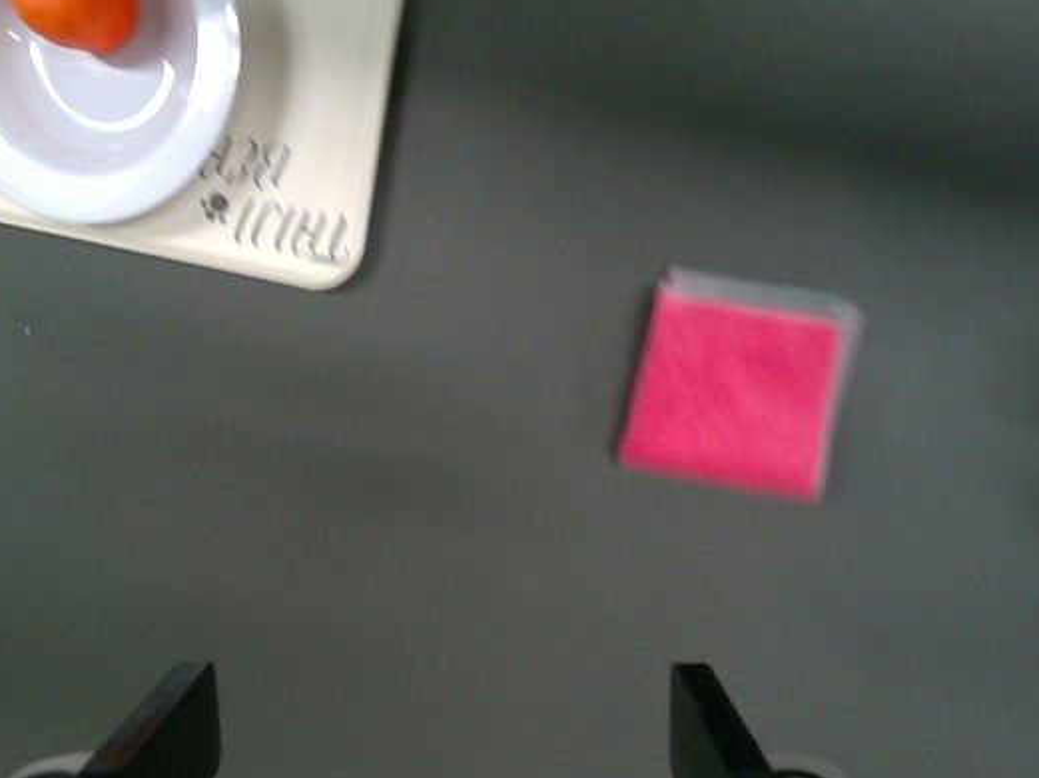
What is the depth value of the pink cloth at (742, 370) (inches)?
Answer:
approx. 18.1 in
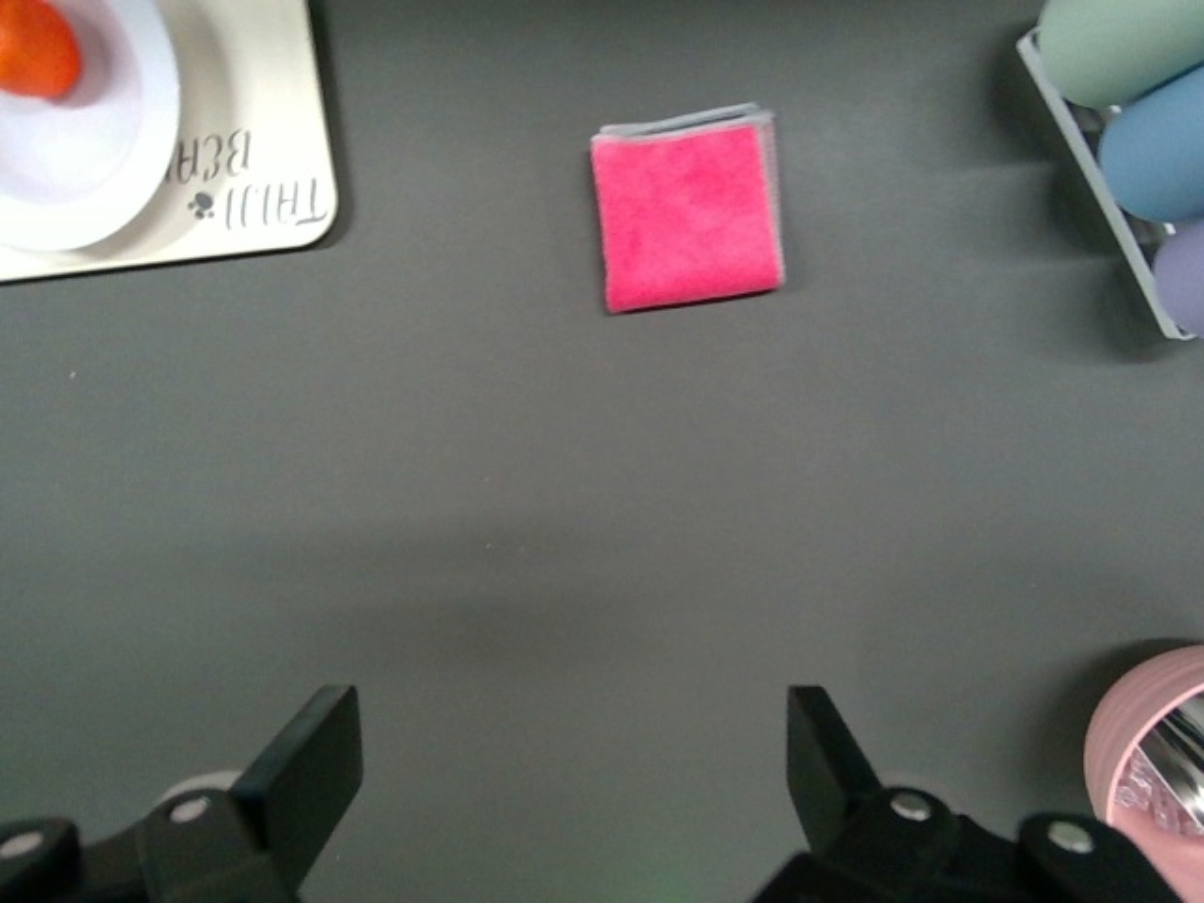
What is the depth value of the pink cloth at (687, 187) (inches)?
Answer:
approx. 18.9 in
